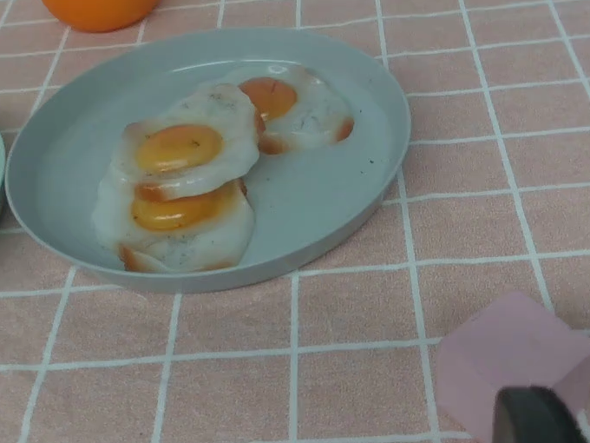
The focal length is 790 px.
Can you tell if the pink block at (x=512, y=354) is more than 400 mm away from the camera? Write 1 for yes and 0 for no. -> 0
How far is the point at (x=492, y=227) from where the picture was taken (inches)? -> approx. 12.8 in
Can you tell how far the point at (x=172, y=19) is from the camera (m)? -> approx. 0.491 m
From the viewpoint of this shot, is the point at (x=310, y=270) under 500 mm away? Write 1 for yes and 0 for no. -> 1
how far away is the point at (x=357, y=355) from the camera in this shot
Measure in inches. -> approx. 11.2 in
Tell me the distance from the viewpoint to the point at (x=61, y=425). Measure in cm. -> approx. 27.6 cm
